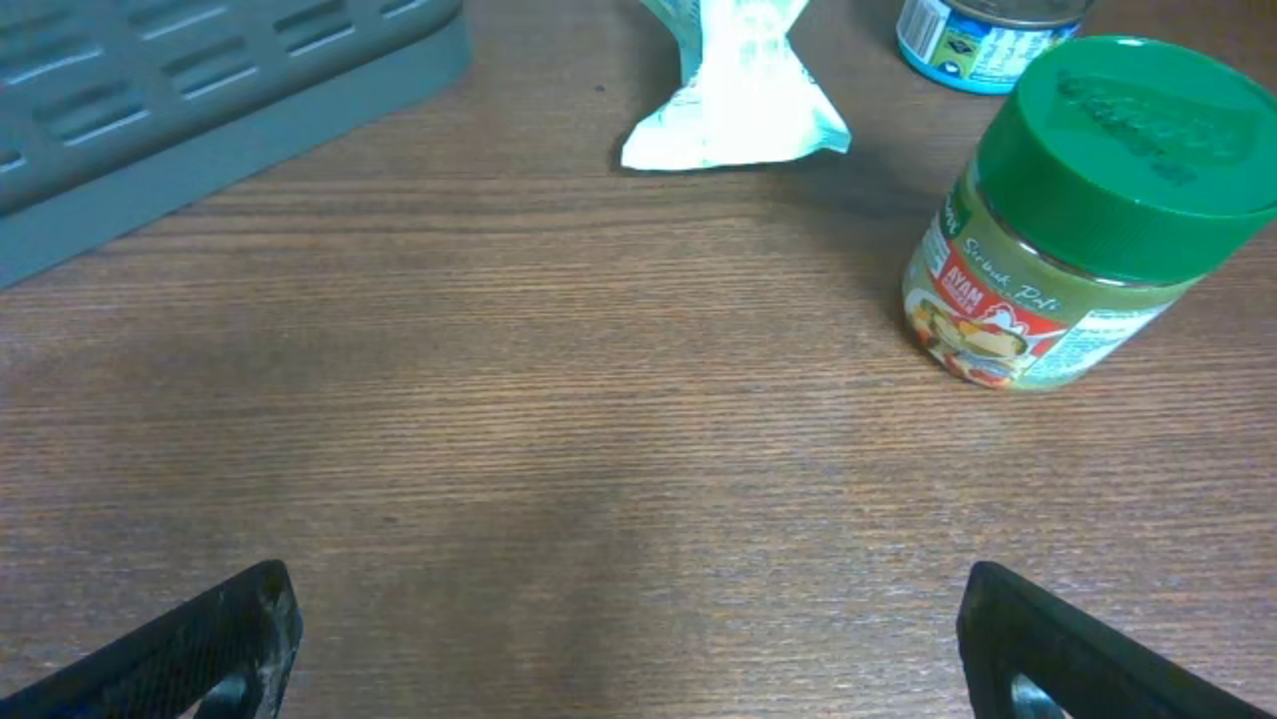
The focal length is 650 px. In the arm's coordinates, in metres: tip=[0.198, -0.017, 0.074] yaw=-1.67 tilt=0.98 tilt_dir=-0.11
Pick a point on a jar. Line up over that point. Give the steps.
Jar: at (1114, 190)
Where the gripper would land: (628, 664)
Offset right in the image ≈ 0.108 m
Offset up in the image ≈ 0.088 m
Image right, in the arm's axes = (cos(yaw), sin(yaw)) = (cos(-1.67), sin(-1.67)) = (-0.099, -0.995)
Image up, in the arm's axes = (-sin(yaw), cos(yaw)) = (0.995, -0.099)
Move = offset right · image right + offset up · image up = 0.108 · (-0.099, -0.995) + 0.088 · (0.995, -0.099) = (0.077, -0.116) m
Target = tip + move = (0.198, -0.017) + (0.077, -0.116) = (0.275, -0.133) m
Distance to move = √(0.077² + (-0.116)²) = 0.139 m
Lined up already (within 0.02 m)? 0.139 ≥ 0.02, so no
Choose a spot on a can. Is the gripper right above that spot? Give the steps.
Can: at (972, 40)
Where the gripper would land: (628, 664)
Offset right in the image ≈ 0.144 m
Offset up in the image ≈ 0.237 m
Image right, in the arm's axes = (cos(yaw), sin(yaw)) = (cos(-1.67), sin(-1.67)) = (-0.099, -0.995)
Image up, in the arm's axes = (-sin(yaw), cos(yaw)) = (0.995, -0.099)
Move = offset right · image right + offset up · image up = 0.144 · (-0.099, -0.995) + 0.237 · (0.995, -0.099) = (0.222, -0.167) m
Target = tip + move = (0.198, -0.017) + (0.222, -0.167) = (0.420, -0.184) m
Distance to move = √(0.222² + (-0.167)²) = 0.278 m
Lined up (within 0.02 m)? 0.278 ≥ 0.02, so no
